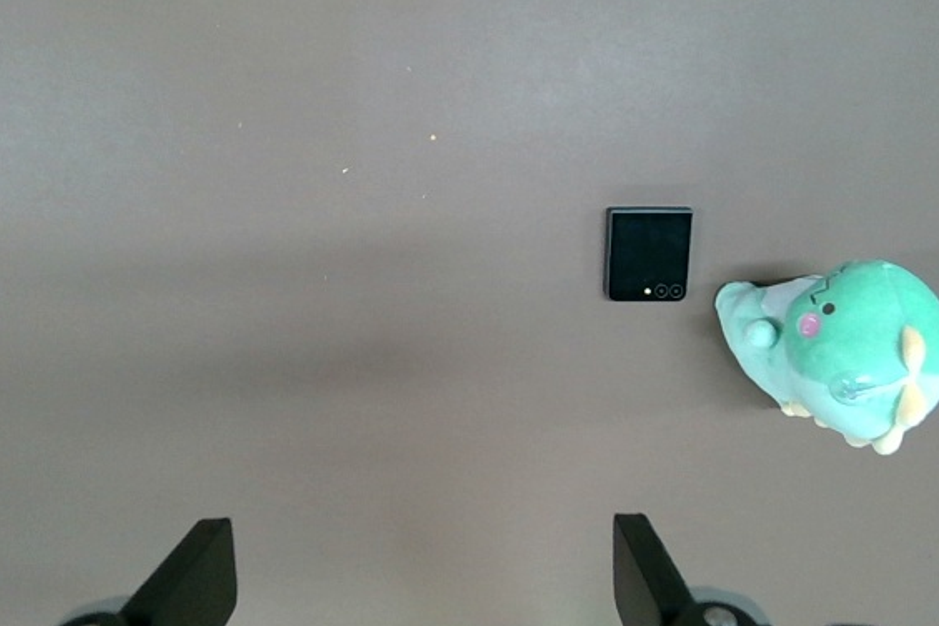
the phone aperture needed = 2.9 inches
closest to lens, the toy or the phone = the toy
